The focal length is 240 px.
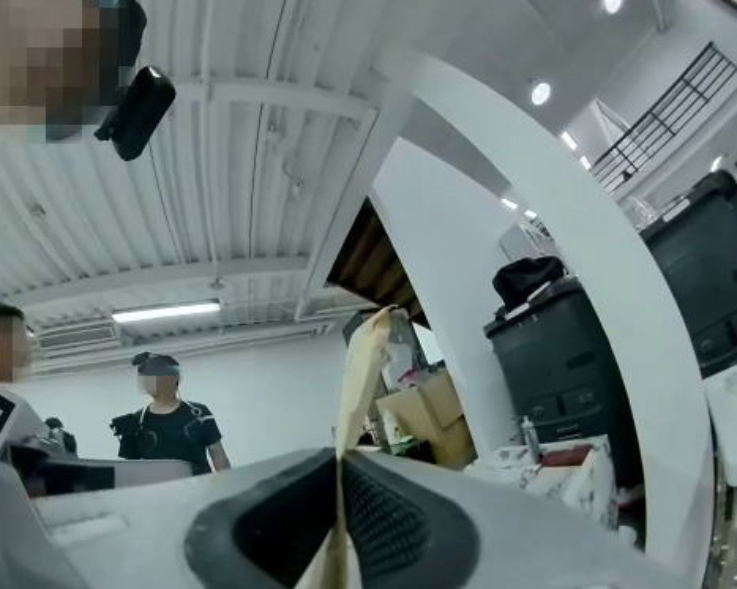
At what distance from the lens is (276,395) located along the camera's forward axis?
3073 millimetres

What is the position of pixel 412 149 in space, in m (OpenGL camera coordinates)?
(0.586, 1.847, -2.898)

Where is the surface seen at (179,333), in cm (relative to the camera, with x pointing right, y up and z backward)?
(-290.6, -53.0, -297.5)

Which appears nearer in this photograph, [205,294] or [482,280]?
[482,280]

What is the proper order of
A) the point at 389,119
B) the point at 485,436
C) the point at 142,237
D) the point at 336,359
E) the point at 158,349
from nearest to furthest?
1. the point at 485,436
2. the point at 389,119
3. the point at 142,237
4. the point at 158,349
5. the point at 336,359

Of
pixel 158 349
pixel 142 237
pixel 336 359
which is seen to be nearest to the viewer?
pixel 142 237

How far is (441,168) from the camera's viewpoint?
9.549 ft

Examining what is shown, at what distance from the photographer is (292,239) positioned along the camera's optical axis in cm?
242.2

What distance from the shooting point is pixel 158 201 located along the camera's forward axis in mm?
1446

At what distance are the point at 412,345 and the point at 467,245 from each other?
104.0 cm

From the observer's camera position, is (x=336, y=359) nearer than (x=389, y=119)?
No

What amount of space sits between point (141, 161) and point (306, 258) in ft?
6.042

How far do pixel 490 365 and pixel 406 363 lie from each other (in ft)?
2.933

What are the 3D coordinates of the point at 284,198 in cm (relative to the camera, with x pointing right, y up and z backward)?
(-70.5, 85.7, -197.1)

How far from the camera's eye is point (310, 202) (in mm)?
2123

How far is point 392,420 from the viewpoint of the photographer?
1.366 m

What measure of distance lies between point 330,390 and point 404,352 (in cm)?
181.2

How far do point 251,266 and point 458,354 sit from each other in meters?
2.122

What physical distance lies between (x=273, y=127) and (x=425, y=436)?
2.189 meters

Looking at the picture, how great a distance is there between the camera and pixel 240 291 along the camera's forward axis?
2819 mm

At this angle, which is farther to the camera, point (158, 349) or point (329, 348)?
point (329, 348)

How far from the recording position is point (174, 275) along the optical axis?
1953mm

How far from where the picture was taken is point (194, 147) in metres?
1.290
